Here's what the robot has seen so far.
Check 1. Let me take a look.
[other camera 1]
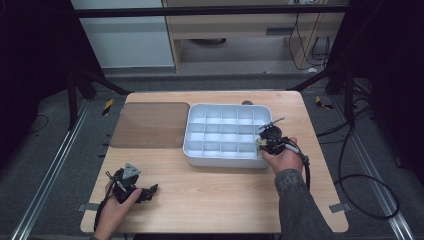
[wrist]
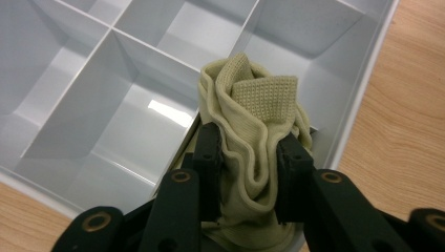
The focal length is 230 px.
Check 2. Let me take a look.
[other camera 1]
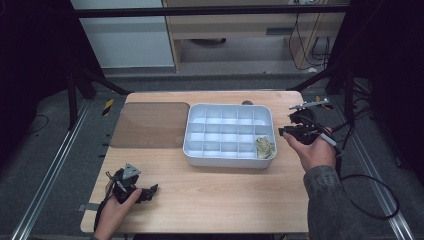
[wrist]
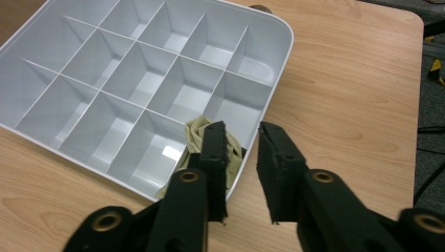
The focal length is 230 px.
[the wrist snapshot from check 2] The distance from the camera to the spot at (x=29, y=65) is 29.1 cm.
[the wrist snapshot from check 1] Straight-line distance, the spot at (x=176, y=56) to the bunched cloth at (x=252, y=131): 11.7 cm.
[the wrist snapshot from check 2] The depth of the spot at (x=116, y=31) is 32.9 cm.
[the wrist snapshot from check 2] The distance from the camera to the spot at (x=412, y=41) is 33.4 cm.
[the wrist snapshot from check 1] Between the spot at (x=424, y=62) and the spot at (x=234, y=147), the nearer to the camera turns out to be the spot at (x=234, y=147).
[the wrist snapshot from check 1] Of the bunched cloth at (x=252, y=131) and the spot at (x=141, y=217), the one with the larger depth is the bunched cloth at (x=252, y=131).
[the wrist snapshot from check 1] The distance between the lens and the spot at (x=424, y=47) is 19.4 cm.
